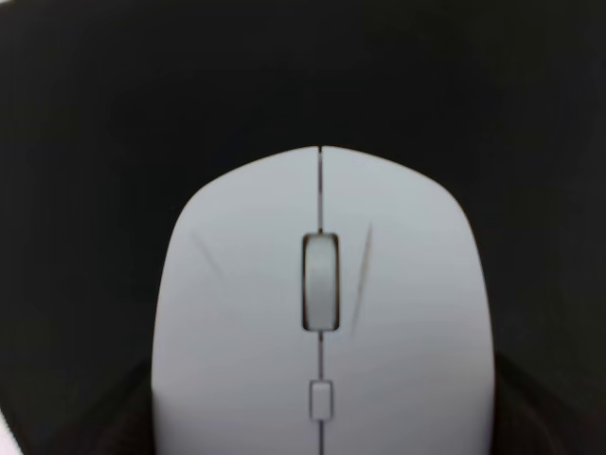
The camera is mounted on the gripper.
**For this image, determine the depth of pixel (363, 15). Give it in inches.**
5.9 in

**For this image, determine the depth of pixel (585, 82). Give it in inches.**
6.3 in

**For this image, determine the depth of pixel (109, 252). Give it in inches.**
6.3 in

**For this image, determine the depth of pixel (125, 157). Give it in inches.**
6.0 in

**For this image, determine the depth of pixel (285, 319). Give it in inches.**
3.5 in

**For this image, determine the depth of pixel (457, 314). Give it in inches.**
3.6 in

